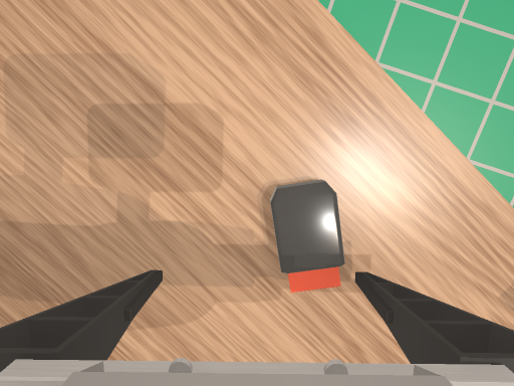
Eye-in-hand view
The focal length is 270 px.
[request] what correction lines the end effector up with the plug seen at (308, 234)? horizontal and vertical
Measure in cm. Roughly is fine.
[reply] right by 2 centimeters, up by 2 centimeters
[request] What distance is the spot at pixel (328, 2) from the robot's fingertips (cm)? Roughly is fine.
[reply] about 13 centimeters
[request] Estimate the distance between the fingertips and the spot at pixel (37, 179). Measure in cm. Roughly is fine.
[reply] about 12 centimeters
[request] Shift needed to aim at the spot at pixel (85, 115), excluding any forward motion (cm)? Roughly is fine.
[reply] left by 8 centimeters, up by 8 centimeters
